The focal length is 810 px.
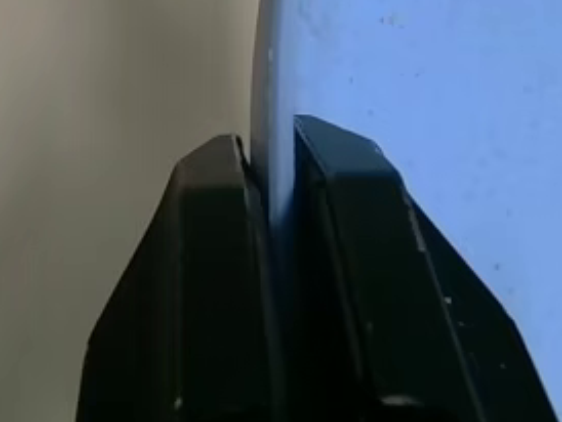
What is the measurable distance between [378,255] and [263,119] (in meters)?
0.021

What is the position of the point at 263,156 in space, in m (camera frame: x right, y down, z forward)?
(-0.002, -0.005, 0.081)

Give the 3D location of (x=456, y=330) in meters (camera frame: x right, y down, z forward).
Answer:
(0.014, 0.009, 0.068)

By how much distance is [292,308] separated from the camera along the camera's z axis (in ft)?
0.248

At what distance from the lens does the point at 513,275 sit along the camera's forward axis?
123mm

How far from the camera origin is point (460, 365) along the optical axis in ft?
0.216

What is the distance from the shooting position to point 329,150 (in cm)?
7.9

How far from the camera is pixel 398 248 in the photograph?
0.071 m

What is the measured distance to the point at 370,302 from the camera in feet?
0.220

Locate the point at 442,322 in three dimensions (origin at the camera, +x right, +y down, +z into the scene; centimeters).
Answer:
(1.3, 0.9, 6.8)

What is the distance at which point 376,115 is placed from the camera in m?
0.113

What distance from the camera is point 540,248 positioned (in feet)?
0.415

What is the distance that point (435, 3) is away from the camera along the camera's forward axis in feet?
0.398
